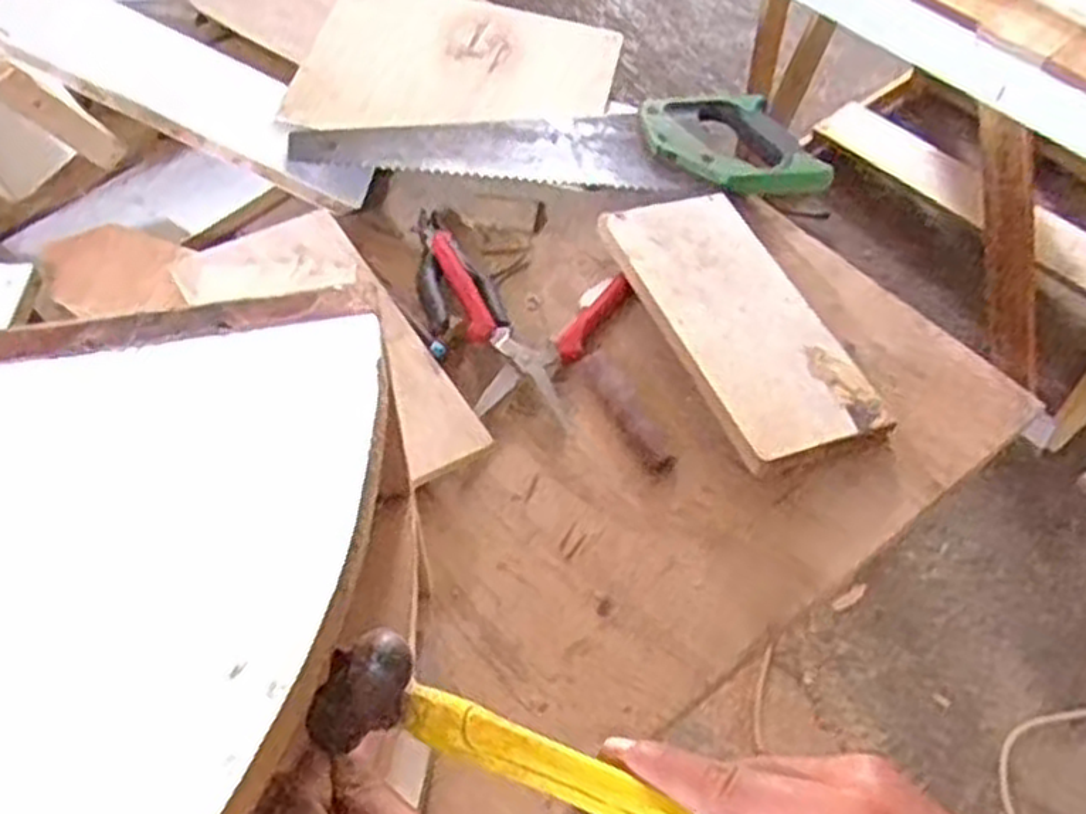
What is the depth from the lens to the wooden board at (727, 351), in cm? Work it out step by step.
Opposite edges: (665, 203), (824, 448)
Physical size across the view ≈ 21.4 cm
Size in the image = √((824 − 665)² + (448 − 203)²) = 292 px
Focal length ≈ 990 px
Distance = focal length × physical size / size in the image = 990 × 21.4 / 292 = 72.6 cm
